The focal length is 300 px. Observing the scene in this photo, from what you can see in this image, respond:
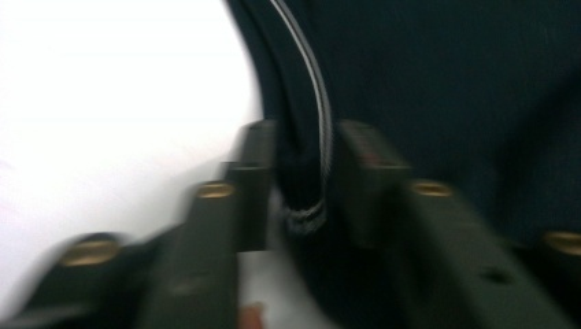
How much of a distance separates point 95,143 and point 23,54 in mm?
60

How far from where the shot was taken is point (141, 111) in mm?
141

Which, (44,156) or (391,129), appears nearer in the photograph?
(44,156)

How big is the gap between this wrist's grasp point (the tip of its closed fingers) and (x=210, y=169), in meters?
0.05

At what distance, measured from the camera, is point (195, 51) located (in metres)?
0.16

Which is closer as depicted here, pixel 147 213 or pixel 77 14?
pixel 147 213

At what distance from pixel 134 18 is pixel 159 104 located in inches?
2.26

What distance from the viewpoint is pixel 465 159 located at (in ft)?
0.57

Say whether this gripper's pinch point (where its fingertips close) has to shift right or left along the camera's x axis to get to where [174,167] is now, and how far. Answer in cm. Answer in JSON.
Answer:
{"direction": "left", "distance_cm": 5.7}

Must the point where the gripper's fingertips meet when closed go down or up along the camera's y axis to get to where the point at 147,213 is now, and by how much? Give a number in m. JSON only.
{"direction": "down", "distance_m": 0.025}

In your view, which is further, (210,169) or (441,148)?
(441,148)

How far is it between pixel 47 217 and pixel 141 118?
0.180ft

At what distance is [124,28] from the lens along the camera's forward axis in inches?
6.19

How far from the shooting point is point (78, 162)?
126 millimetres

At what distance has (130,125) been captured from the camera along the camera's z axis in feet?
0.45

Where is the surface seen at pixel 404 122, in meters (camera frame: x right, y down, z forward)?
(0.067, -0.025, 0.175)

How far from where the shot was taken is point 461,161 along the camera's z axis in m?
0.17

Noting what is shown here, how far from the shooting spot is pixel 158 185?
128 mm

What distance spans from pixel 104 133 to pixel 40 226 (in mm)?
45

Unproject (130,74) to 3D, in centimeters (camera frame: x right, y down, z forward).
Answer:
(-8.0, -4.5, 14.7)

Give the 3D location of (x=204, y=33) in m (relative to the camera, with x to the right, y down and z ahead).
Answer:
(-0.048, -0.073, 0.165)

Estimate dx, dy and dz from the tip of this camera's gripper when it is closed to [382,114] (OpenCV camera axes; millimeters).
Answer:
(49, -25, 65)

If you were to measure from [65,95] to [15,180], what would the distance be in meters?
0.04

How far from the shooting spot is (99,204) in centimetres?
12.1

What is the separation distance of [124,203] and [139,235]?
0.60 inches
